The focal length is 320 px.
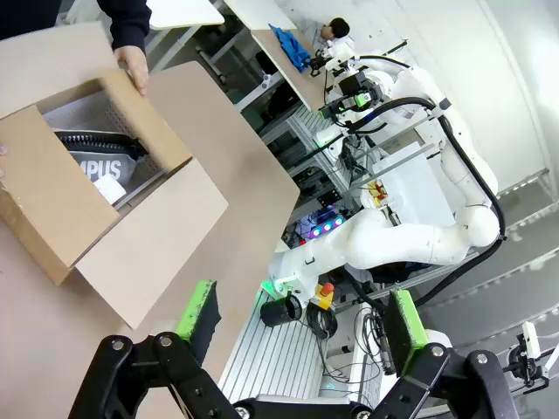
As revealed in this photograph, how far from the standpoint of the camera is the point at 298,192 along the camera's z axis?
1.119 m

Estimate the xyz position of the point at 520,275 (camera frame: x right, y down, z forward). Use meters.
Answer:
(2.403, 0.611, 2.480)

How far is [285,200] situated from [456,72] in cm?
287.9

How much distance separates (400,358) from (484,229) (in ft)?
2.339

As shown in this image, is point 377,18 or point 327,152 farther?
point 377,18

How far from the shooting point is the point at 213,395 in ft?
0.252

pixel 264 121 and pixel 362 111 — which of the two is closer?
pixel 362 111

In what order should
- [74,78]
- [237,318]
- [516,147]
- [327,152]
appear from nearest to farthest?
1. [74,78]
2. [237,318]
3. [327,152]
4. [516,147]

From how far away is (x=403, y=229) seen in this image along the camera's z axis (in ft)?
2.636

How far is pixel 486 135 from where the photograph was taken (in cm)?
300.1

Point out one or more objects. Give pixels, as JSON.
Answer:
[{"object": "box", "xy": [114, 205]}]

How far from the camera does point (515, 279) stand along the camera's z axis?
2.489 meters

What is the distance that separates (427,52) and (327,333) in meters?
2.945

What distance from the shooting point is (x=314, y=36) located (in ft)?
9.491

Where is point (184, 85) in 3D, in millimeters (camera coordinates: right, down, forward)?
(-284, -386, 865)

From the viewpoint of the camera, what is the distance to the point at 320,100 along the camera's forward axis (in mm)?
1877

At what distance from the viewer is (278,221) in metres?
0.948

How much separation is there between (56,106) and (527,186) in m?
4.413
